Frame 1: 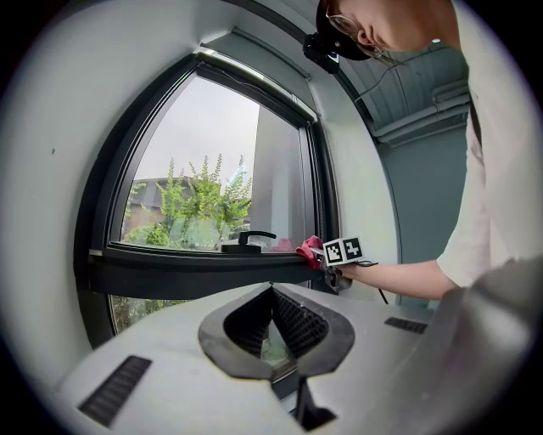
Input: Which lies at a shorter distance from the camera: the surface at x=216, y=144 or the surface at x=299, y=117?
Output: the surface at x=216, y=144
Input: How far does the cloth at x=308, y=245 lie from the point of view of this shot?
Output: approximately 18.4 inches
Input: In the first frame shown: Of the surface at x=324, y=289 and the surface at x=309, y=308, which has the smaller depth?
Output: the surface at x=309, y=308
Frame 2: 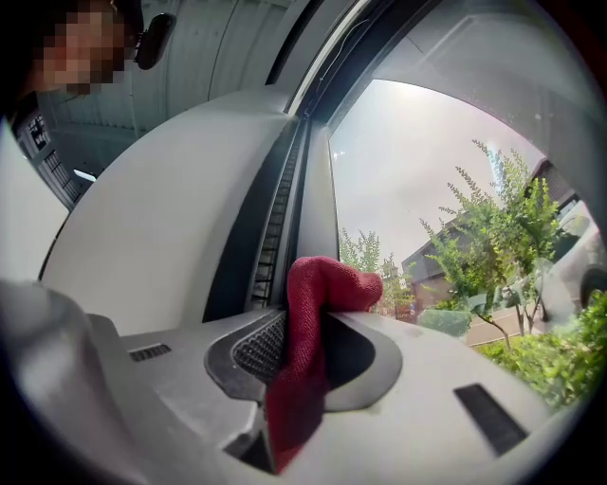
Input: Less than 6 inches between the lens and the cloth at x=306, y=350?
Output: yep
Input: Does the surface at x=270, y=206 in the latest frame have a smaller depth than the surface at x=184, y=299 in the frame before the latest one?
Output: yep
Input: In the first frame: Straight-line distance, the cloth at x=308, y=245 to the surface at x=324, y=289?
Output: approximately 9.3 inches
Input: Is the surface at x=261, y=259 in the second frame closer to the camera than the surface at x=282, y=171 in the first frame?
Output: yep
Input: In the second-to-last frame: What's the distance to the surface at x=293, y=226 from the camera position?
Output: approximately 22.6 inches
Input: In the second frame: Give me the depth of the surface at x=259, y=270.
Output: approximately 4.5 inches
